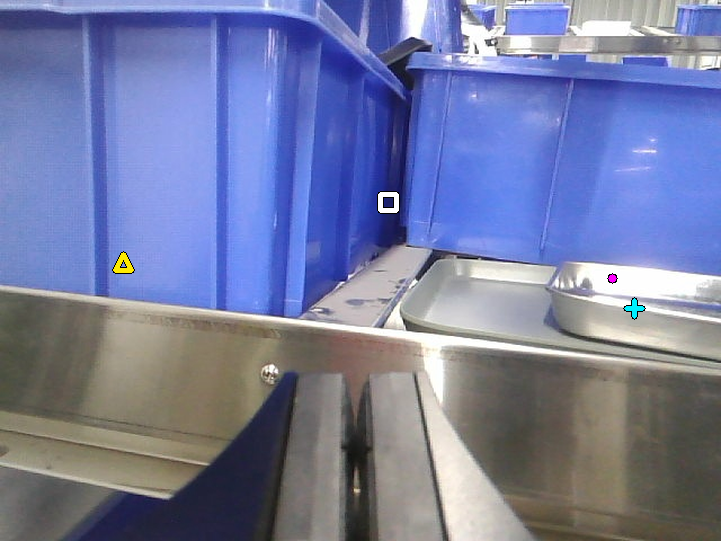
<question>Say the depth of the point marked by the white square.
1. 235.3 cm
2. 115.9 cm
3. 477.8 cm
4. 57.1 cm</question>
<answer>4.</answer>
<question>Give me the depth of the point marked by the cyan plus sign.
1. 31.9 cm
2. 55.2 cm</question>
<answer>1.</answer>
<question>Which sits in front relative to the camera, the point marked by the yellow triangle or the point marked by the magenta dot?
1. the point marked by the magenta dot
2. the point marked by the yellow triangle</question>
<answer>2.</answer>
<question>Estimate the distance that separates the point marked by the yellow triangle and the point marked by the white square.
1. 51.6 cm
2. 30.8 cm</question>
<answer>2.</answer>
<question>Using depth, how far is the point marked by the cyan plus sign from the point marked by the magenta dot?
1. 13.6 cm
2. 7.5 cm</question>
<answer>1.</answer>
